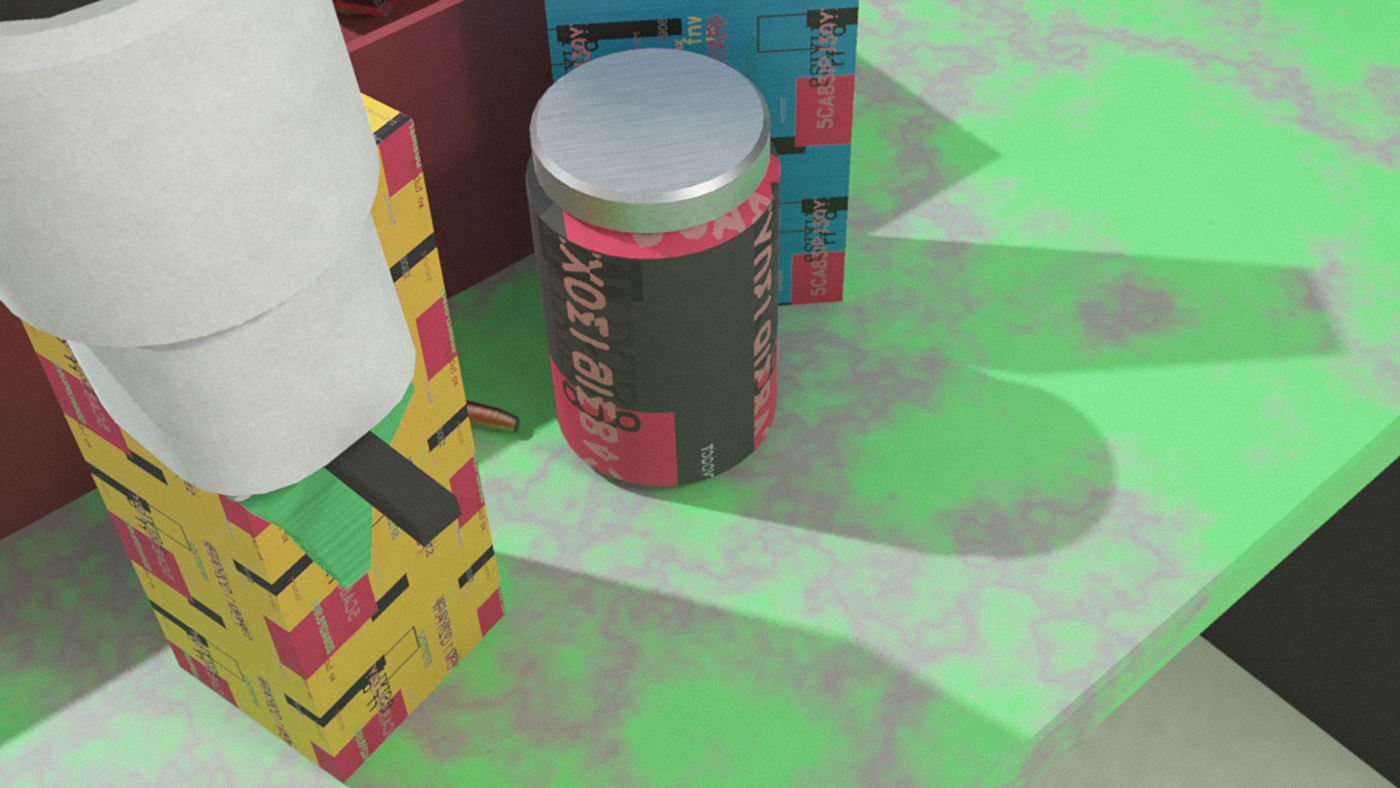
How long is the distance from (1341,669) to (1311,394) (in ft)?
2.51

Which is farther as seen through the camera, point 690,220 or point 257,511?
point 690,220

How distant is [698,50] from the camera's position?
53.5cm

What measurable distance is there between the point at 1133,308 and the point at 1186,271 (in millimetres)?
29

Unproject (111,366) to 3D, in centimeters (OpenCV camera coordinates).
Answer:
(-9.0, -0.4, 26.2)

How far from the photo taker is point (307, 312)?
0.26 metres

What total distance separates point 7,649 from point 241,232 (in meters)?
0.35

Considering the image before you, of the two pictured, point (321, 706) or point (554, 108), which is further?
point (554, 108)

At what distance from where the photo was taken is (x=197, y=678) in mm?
521

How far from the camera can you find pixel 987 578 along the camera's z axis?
0.54m

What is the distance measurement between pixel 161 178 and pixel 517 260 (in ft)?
1.38

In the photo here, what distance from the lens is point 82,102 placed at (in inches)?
8.28

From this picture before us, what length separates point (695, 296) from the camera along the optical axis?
19.62 inches

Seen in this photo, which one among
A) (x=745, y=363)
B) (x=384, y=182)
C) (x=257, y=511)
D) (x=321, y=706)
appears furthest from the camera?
(x=745, y=363)

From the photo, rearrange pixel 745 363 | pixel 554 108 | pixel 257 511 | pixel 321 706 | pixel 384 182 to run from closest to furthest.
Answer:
pixel 257 511
pixel 384 182
pixel 321 706
pixel 554 108
pixel 745 363

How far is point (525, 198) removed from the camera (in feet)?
2.05

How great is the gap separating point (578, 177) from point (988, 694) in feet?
0.64

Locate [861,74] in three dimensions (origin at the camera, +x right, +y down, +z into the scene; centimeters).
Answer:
(6.7, -13.3, 71.3)

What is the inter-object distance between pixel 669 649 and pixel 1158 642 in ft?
0.50

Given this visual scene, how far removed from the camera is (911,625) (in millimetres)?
529

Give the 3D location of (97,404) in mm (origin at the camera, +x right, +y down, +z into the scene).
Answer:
(-147, 3, 416)

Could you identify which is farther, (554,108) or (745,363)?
(745,363)

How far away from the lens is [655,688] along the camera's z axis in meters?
0.52
